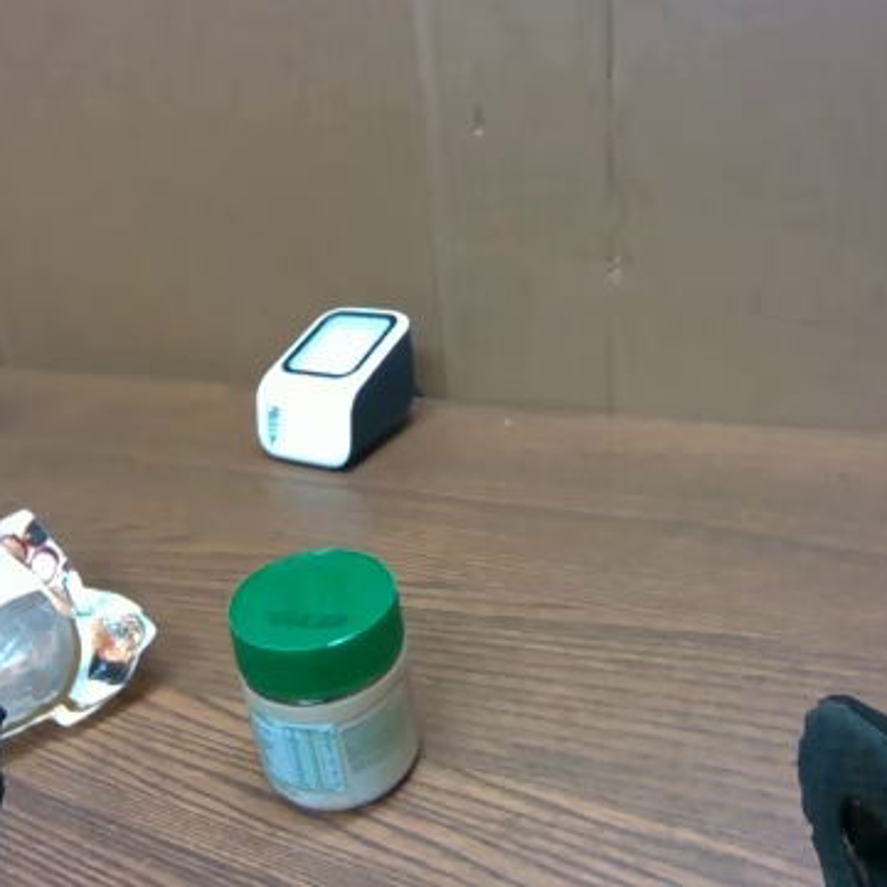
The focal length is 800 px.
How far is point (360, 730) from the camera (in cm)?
30.0
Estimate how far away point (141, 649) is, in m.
0.40
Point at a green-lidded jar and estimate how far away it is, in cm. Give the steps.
Position in the image: (314, 607)
Edge pixels: (303, 552), (353, 806)
Size in the image = √((353 - 303)² + (806 - 552)²) = 259 px
True size ≈ 10.1 cm
Distance from the camera = focal length · true size / size in the image = 800 · 10.1 / 259 = 31.2 cm
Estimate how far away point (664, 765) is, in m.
0.32
